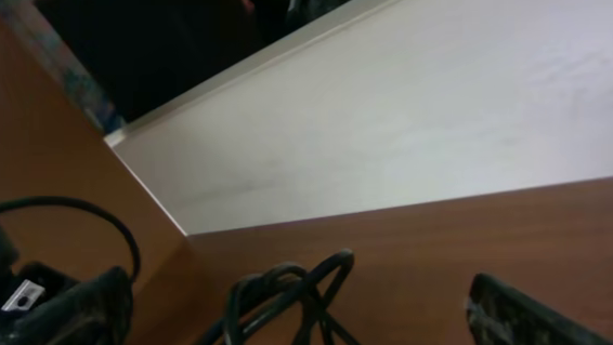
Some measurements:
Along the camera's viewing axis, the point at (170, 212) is 110 centimetres out.
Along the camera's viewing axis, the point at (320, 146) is 70 centimetres out.
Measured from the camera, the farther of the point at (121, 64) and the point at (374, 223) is the point at (121, 64).
